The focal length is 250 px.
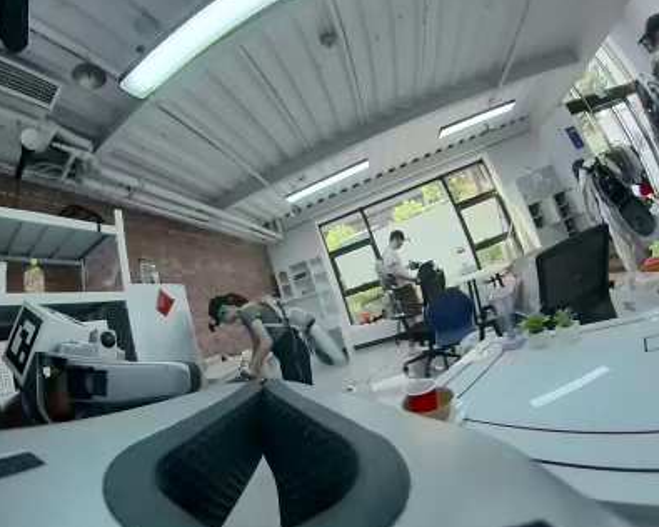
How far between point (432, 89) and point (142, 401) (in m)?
3.602

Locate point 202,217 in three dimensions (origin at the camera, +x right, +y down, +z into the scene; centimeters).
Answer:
(-158.8, -59.5, 288.8)

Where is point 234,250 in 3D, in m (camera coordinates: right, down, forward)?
(-1.497, -0.200, 3.796)

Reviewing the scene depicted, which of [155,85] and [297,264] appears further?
[297,264]

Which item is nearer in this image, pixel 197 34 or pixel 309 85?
pixel 197 34

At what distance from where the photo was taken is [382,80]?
90.69 inches

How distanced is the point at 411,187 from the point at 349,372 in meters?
3.465

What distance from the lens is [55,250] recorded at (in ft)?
3.329

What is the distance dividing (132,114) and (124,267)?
3.628ft

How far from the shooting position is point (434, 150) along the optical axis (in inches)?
173.63

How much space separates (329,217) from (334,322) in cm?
199.1

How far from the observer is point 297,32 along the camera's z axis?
4.843ft

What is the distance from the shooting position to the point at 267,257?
4931mm

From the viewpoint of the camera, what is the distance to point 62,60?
719mm

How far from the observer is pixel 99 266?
1.232m

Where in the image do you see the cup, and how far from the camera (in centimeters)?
[424, 397], 50.0 centimeters

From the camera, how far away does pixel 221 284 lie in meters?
3.156

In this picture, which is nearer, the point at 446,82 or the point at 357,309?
the point at 446,82
